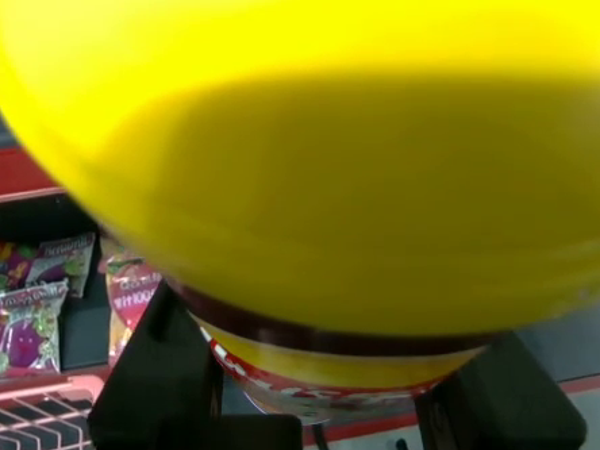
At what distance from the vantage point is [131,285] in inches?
26.03

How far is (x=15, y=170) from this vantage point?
317 millimetres

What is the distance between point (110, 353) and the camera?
0.63 meters

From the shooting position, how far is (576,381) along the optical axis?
99.6 centimetres

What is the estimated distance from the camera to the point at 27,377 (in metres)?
0.60

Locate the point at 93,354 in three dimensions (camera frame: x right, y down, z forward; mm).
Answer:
(-306, 194, 633)

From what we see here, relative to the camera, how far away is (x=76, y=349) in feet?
2.09

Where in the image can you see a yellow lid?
[357, 138]

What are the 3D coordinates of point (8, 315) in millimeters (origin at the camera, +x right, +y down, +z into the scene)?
(-444, 139, 640)

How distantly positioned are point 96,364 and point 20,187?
1.295 ft

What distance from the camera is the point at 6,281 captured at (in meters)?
0.70

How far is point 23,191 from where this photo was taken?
321 millimetres

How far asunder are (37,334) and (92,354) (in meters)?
0.09
